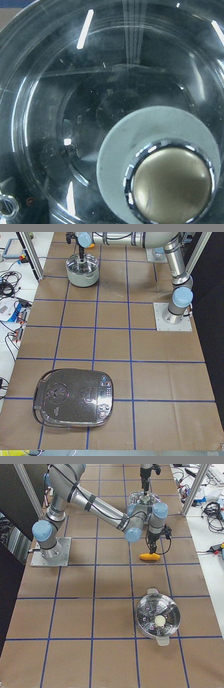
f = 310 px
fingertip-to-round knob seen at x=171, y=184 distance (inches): 1
